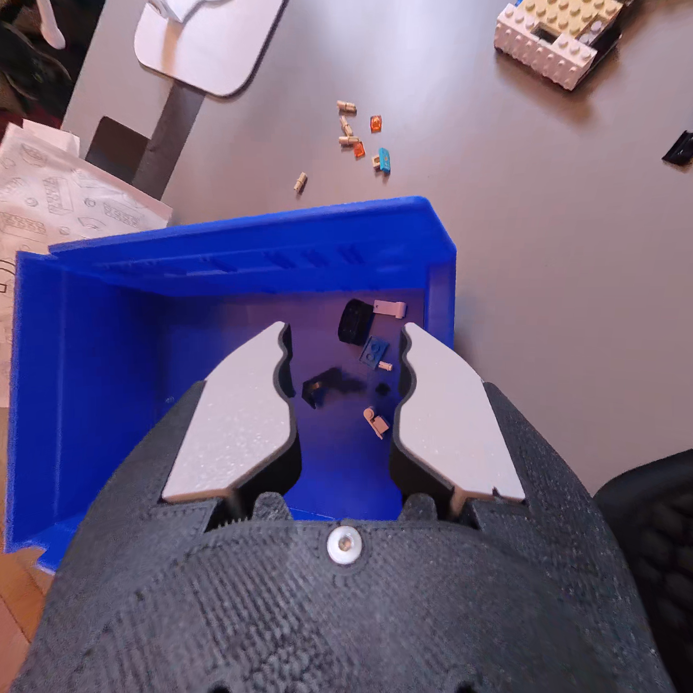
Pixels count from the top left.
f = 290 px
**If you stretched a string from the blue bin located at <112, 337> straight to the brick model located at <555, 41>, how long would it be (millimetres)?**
386

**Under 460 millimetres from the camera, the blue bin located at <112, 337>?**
Yes

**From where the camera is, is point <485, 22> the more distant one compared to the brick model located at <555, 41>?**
Yes

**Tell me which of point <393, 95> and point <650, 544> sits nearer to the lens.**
point <650, 544>

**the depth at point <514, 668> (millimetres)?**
38

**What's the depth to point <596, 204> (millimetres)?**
182

